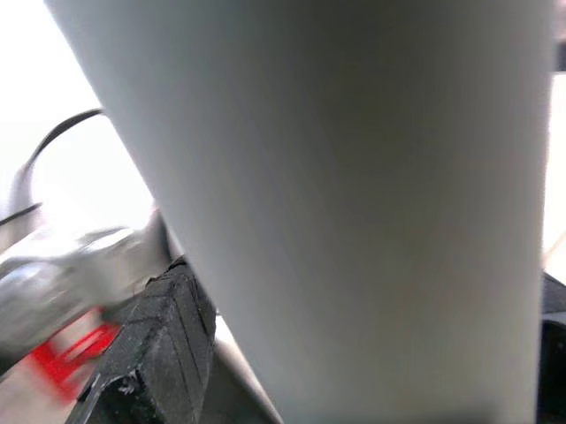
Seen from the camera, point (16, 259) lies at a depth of 19.0 centimetres.
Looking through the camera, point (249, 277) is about 5.0 centimetres away.
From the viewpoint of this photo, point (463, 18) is 3.7 centimetres away.
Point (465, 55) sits 3.8 centimetres from the camera.
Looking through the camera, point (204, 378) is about 7.5 centimetres away.
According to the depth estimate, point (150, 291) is 7.7 centimetres from the camera.
